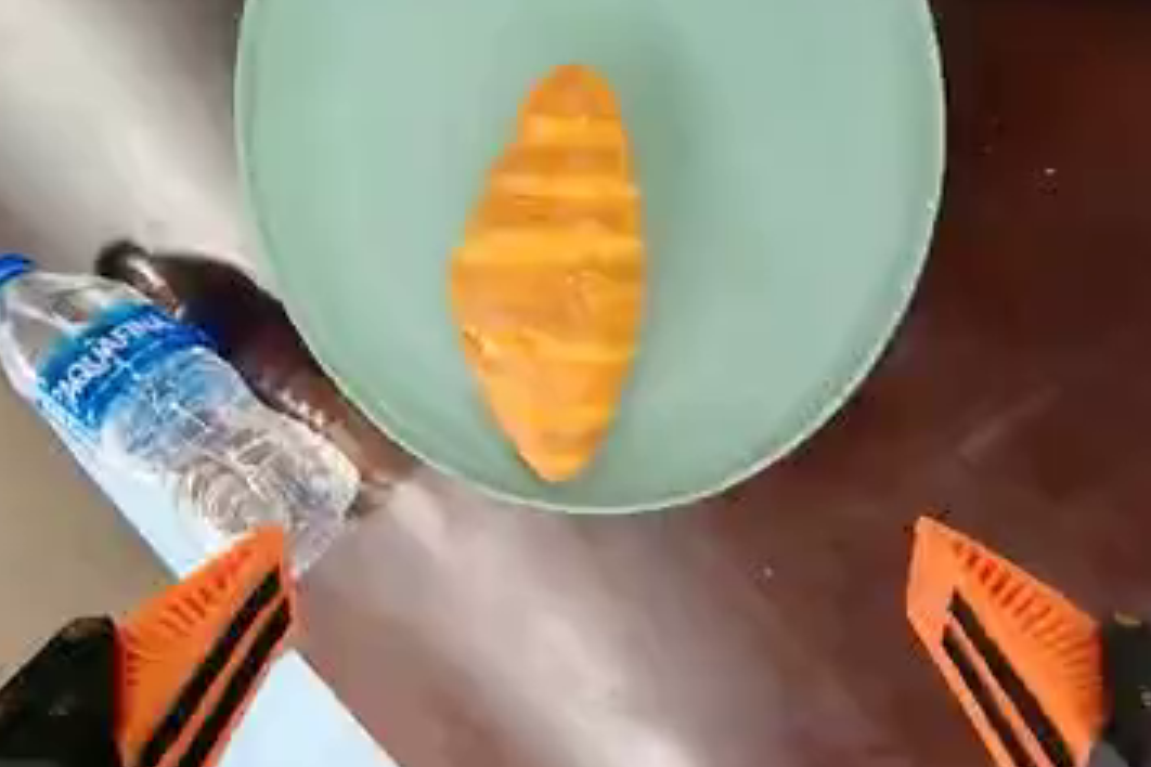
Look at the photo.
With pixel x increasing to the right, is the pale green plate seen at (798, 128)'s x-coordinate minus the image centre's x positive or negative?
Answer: positive
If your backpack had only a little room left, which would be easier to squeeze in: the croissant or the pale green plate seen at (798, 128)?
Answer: the croissant
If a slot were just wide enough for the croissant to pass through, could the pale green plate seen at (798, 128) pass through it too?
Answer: no
